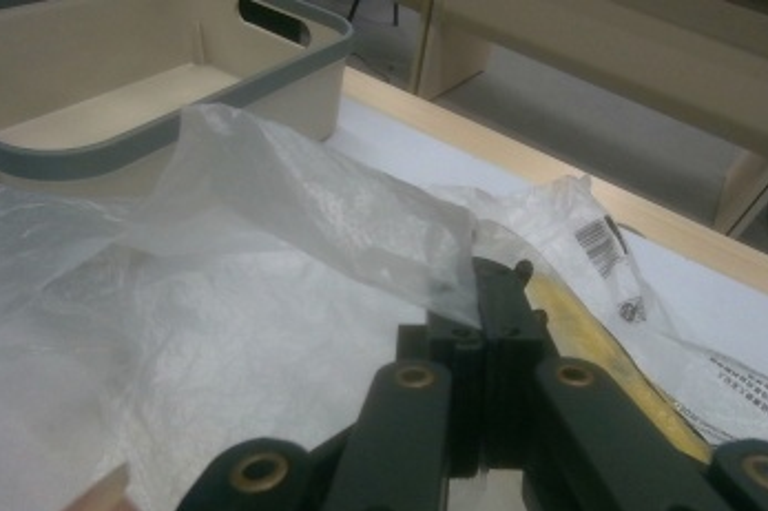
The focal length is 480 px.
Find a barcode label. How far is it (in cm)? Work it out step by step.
Pixel: (596, 237)
Edges: (589, 224), (612, 270)
Size in the image = √((612 − 589)² + (270 − 224)²) = 51 px
True size ≈ 3.4 cm
Distance = focal length × true size / size in the image = 480 × 3.4 / 51 = 32.0 cm
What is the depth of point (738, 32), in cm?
127.5
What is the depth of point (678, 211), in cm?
175.4
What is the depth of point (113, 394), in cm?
23.2
